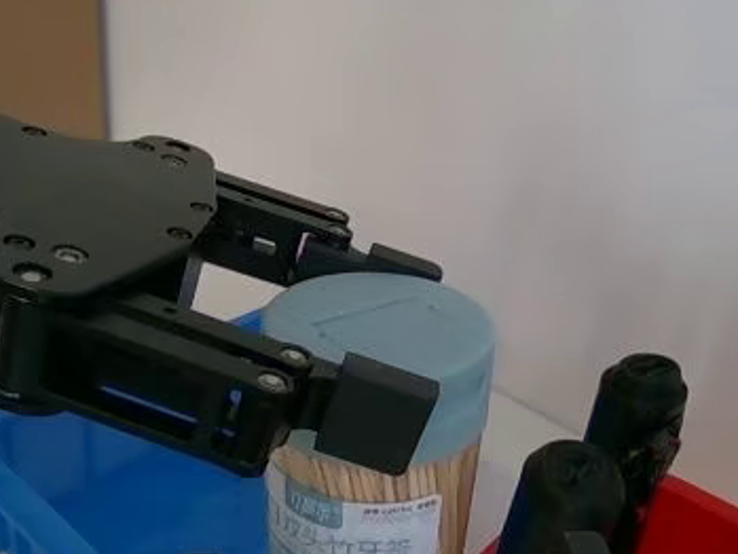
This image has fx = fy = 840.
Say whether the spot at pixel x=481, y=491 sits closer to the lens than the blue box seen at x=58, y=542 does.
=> No.
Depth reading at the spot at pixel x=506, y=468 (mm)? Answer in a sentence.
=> The camera is separated from the spot at pixel x=506, y=468 by 560 mm.
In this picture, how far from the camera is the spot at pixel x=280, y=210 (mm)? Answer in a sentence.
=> The spot at pixel x=280, y=210 sits 208 mm from the camera.
